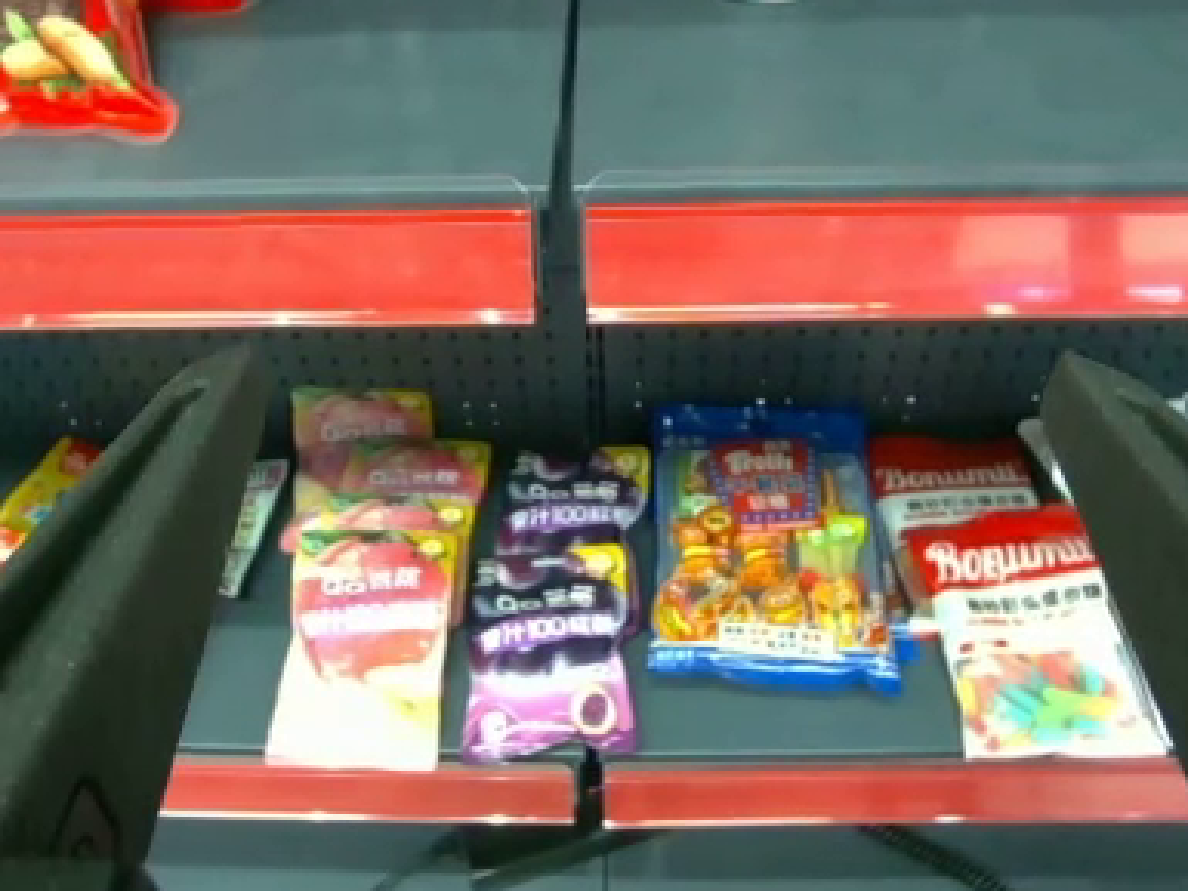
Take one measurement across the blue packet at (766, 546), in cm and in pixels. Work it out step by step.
Actual size ≈ 14.5 cm
Edges: (661, 544), (874, 550)
Size in pixels = √((874 − 661)² + (550 − 544)²) = 213 px
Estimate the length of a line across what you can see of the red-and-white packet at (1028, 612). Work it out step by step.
Actual size ≈ 16.5 cm
Edges: (999, 511), (1069, 754)
Size in pixels = √((1069 − 999)² + (754 − 511)²) = 253 px
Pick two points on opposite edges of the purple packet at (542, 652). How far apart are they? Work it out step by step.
Actual size ≈ 9.5 cm
Edges: (472, 655), (617, 649)
Size in pixels = √((617 − 472)² + (655 − 649)²) = 145 px
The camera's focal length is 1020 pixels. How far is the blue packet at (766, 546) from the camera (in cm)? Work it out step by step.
Depth = focal length × actual size ÷ size in pixels = 1020 × 14.5 ÷ 213 = 69.4 cm
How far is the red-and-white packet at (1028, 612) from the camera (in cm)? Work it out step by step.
Depth = focal length × actual size ÷ size in pixels = 1020 × 16.5 ÷ 253 = 66.5 cm
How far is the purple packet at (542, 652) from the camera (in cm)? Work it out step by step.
Depth = focal length × actual size ÷ size in pixels = 1020 × 9.5 ÷ 145 = 66.8 cm
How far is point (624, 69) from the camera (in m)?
0.412
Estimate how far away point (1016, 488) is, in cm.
73.7
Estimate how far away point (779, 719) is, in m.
0.638
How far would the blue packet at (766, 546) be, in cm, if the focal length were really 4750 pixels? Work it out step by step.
Depth = focal length × actual size ÷ size in pixels = 4750 × 14.5 ÷ 213 = 323.4 cm
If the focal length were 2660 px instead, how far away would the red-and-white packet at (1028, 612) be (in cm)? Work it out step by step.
Depth = focal length × actual size ÷ size in pixels = 2660 × 16.5 ÷ 253 = 173.5 cm
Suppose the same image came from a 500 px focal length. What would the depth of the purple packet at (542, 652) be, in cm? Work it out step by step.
Depth = focal length × actual size ÷ size in pixels = 500 × 9.5 ÷ 145 = 32.8 cm
